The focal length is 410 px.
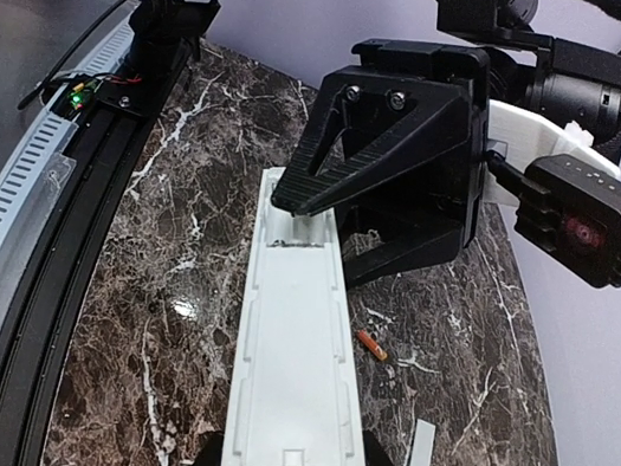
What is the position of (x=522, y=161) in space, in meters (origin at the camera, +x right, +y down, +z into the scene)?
(0.094, -0.032, 0.161)

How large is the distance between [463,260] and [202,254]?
43.8cm

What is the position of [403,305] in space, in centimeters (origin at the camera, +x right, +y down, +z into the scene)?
(12.1, 9.3, 50.7)

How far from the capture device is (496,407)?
1.629 feet

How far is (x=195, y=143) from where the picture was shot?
473 millimetres

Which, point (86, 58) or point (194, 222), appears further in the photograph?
point (86, 58)

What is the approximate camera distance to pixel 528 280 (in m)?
0.743

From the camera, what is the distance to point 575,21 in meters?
0.600

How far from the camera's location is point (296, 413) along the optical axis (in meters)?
0.079

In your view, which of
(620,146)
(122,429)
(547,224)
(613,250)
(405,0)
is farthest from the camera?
(405,0)

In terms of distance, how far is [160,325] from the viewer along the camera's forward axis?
332 mm

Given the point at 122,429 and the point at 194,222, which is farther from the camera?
the point at 194,222

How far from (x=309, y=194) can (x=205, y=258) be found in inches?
11.43

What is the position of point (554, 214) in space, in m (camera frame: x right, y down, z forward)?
(0.092, -0.007, 0.135)

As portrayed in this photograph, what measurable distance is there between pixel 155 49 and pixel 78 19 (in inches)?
7.34

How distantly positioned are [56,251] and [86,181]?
0.088 m

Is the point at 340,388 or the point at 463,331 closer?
the point at 340,388

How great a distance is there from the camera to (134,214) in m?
0.377

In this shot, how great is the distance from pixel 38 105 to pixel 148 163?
15.5cm

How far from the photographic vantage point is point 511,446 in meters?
0.472

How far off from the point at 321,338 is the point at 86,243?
31.7 cm

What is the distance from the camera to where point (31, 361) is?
9.97 inches

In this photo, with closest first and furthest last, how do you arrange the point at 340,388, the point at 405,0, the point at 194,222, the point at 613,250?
the point at 340,388 < the point at 613,250 < the point at 194,222 < the point at 405,0
